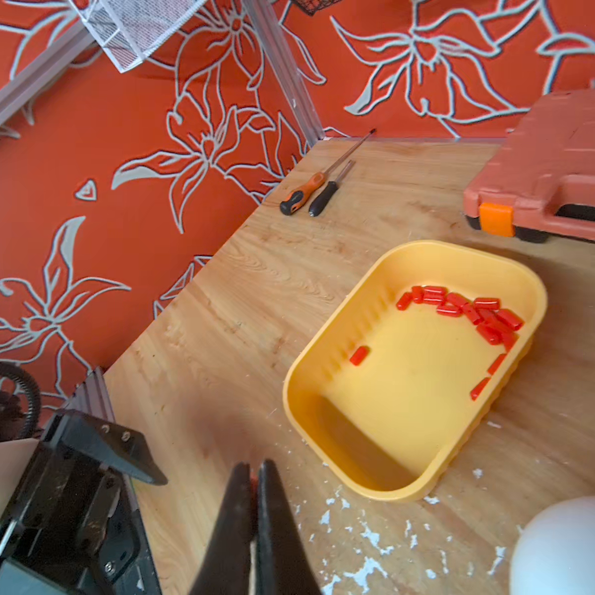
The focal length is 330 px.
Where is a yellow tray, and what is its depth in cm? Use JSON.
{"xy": [386, 416], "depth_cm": 35.5}
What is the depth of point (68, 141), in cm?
59.5
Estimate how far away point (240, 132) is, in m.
0.764
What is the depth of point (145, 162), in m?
0.676
